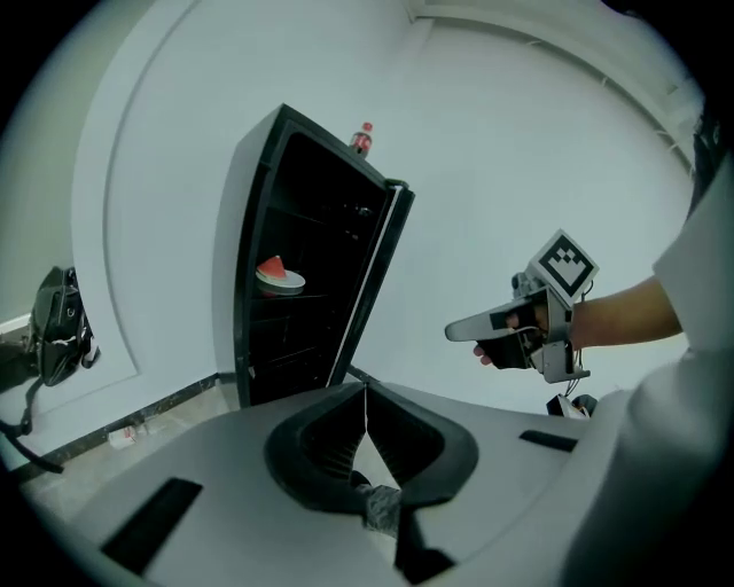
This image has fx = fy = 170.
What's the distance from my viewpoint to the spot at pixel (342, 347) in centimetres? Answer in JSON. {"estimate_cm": 66.6}
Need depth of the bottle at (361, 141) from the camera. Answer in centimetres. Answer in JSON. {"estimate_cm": 41.3}
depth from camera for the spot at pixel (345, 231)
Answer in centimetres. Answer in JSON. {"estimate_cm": 57.9}
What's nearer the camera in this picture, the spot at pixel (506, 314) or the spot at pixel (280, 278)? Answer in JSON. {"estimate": "spot at pixel (506, 314)"}
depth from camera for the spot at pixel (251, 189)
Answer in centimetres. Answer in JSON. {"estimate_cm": 24.7}
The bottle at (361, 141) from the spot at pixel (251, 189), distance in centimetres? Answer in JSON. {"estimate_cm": 36.8}
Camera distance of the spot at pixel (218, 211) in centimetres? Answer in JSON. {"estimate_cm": 41.3}
